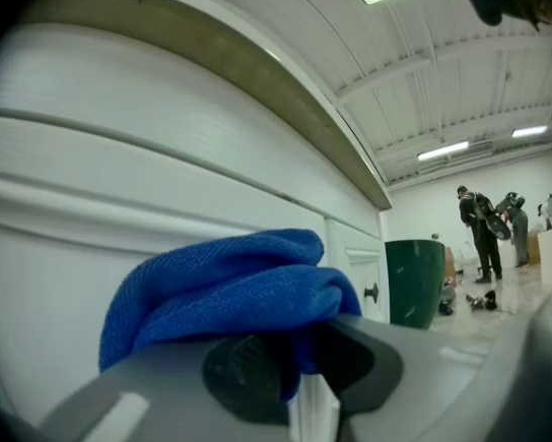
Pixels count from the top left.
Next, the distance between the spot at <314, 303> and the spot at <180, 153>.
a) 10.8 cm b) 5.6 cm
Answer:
a
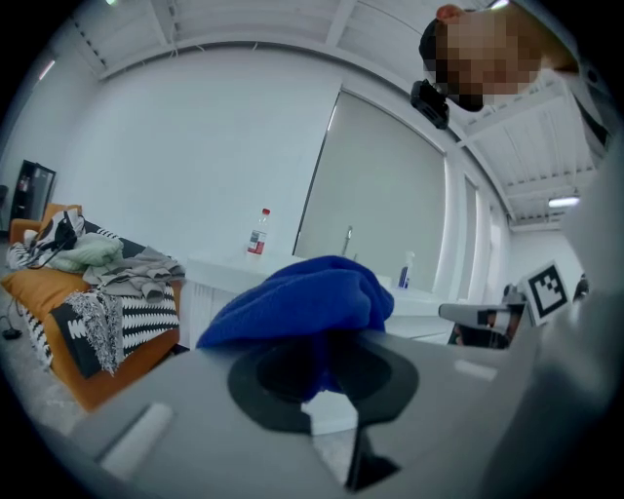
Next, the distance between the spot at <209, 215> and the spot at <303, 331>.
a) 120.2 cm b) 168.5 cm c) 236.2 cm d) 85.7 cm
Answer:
d
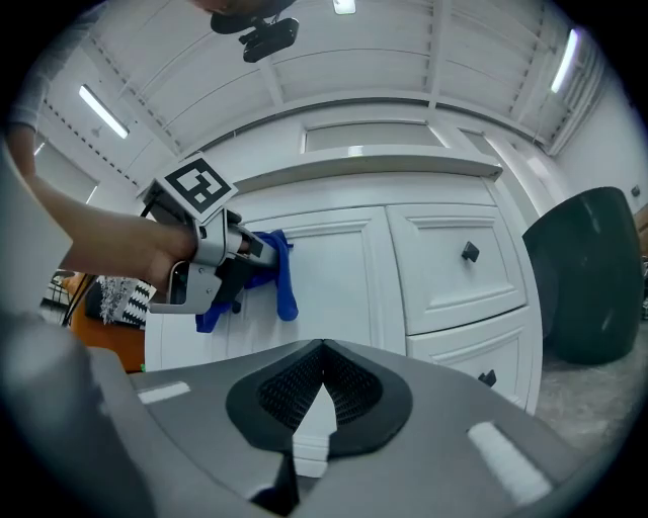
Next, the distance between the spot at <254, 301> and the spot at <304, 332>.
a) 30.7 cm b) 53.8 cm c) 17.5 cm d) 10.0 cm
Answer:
d
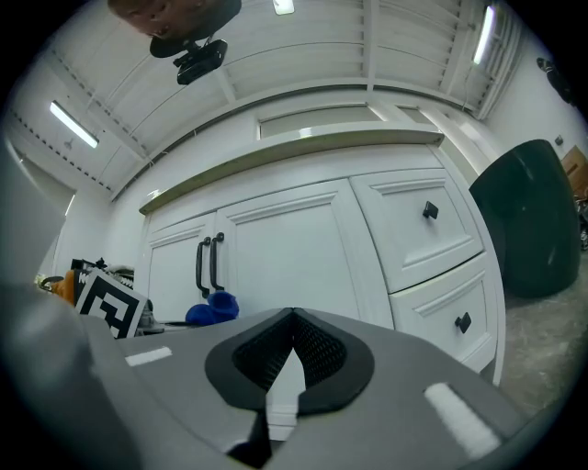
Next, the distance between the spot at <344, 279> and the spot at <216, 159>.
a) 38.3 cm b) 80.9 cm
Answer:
a
